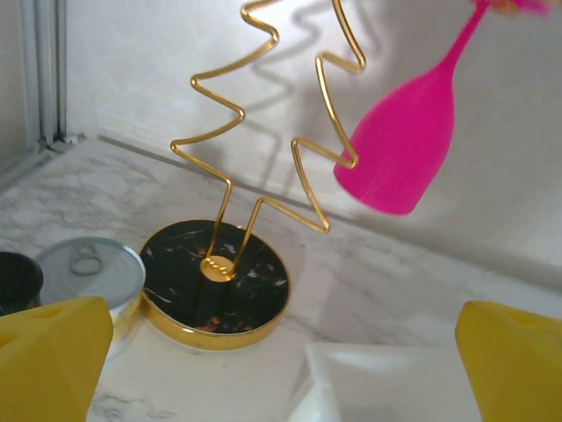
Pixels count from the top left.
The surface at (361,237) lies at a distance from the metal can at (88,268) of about 38 centimetres.
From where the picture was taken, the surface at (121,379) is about 25 centimetres away.
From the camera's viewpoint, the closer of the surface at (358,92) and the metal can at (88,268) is the metal can at (88,268).
